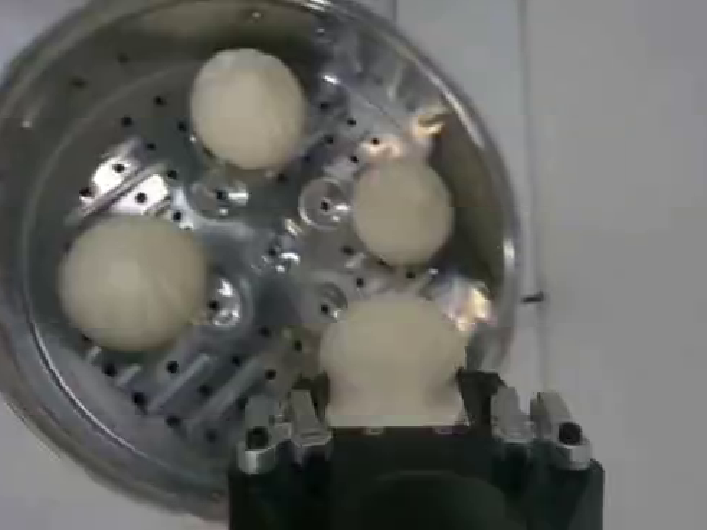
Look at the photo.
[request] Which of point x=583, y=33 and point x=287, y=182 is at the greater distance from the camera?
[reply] point x=583, y=33
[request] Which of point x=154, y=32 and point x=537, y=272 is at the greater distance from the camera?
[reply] point x=537, y=272
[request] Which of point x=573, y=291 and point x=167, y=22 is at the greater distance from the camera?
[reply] point x=573, y=291
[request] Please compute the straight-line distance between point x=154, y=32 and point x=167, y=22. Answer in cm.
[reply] 1.1
